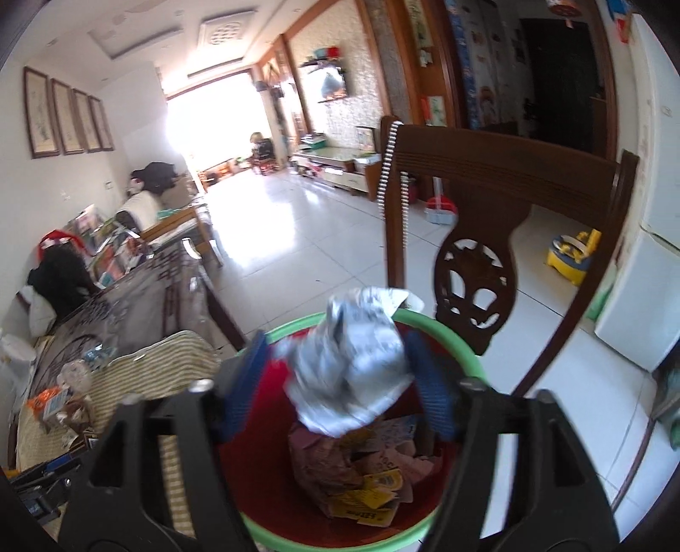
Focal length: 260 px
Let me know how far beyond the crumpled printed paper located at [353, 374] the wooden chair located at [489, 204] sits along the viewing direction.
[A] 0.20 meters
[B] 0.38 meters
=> A
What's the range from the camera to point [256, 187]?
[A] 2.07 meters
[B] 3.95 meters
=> B
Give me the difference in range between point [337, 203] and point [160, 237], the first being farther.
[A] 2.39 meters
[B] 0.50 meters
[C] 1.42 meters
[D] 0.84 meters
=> D
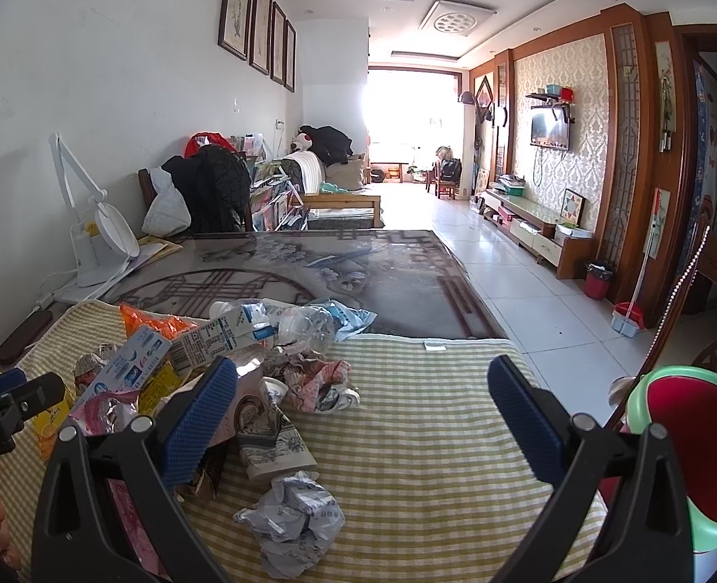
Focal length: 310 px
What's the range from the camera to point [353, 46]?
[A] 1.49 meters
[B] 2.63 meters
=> B
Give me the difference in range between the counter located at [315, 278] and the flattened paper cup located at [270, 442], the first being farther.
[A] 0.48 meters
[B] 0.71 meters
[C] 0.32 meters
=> C
